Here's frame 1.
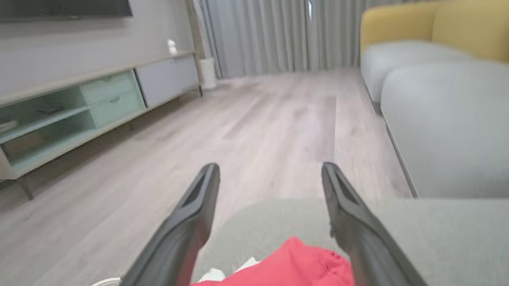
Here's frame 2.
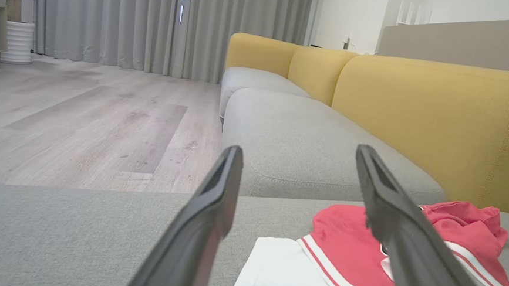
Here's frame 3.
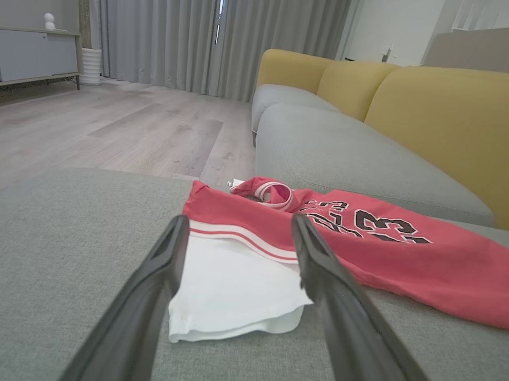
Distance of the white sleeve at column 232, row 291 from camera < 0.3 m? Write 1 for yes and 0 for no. 1
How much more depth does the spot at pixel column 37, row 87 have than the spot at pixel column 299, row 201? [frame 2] Looks like 1.67 m.
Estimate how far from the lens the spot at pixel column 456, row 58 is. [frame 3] Somewhere near 1.39 m.
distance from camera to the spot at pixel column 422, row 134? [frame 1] It's about 0.74 m away.
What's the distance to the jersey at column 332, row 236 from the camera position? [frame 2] Roughly 0.35 m from the viewpoint.
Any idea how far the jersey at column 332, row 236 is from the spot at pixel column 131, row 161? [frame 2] Just about 1.15 m.
